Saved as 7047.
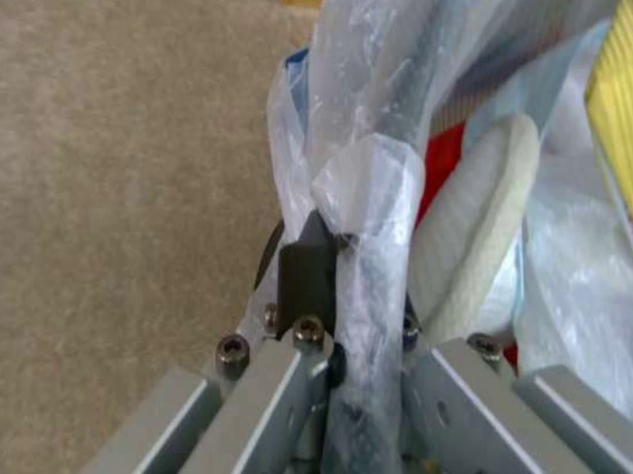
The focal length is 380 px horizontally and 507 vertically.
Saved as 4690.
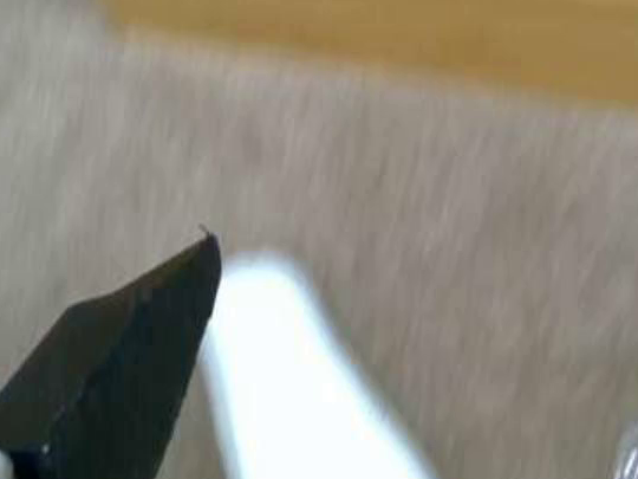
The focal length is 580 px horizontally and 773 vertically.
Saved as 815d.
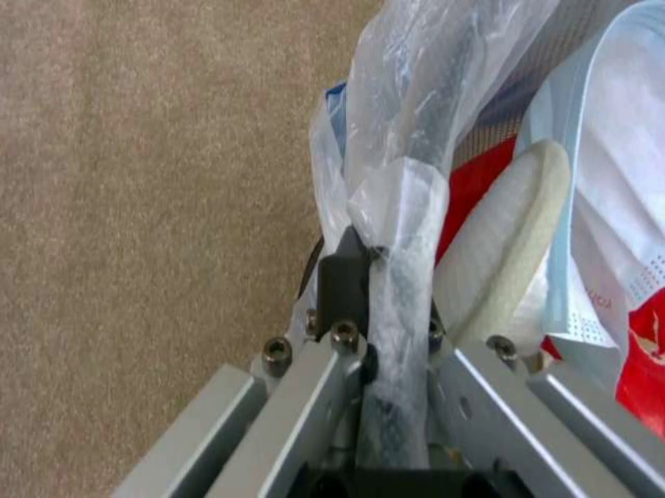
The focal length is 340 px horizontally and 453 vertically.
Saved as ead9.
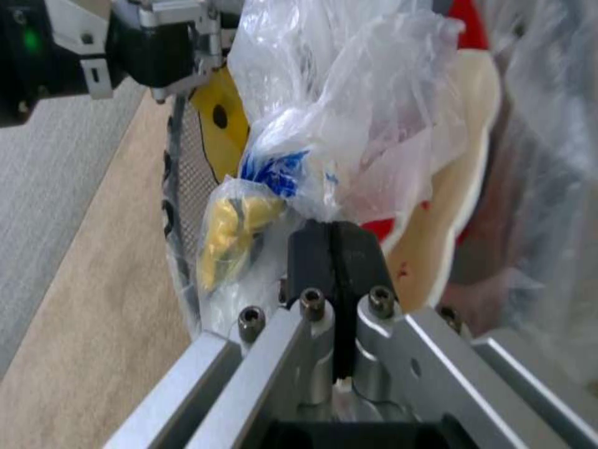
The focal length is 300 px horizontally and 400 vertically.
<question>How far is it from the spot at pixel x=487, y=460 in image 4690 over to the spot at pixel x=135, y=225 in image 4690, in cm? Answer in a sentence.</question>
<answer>It comes to 32.6 cm.</answer>
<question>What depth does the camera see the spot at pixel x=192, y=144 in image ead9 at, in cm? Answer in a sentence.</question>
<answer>Its depth is about 20.4 cm.</answer>
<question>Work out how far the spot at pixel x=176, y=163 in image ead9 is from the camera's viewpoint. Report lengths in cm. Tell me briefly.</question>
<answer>Roughly 19.3 cm.</answer>
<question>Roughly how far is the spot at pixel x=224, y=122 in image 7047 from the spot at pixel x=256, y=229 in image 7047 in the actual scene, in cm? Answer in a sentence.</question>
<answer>My estimate is 10.4 cm.</answer>
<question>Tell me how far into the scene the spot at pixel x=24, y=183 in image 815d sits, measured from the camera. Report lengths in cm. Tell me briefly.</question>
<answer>Around 34.9 cm.</answer>
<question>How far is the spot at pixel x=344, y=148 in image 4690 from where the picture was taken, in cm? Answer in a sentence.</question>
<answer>The camera is 52.9 cm from the spot at pixel x=344, y=148 in image 4690.</answer>
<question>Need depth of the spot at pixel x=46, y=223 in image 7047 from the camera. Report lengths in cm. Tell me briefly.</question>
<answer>Close to 35.1 cm.</answer>
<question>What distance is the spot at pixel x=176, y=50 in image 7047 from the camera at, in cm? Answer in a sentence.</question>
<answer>I'd estimate 44.0 cm.</answer>
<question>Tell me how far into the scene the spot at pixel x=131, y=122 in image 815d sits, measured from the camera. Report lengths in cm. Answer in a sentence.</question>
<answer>It's 38.7 cm away.</answer>
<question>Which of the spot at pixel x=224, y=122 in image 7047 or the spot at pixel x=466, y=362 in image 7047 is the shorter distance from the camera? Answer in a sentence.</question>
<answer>It's the spot at pixel x=466, y=362 in image 7047.</answer>
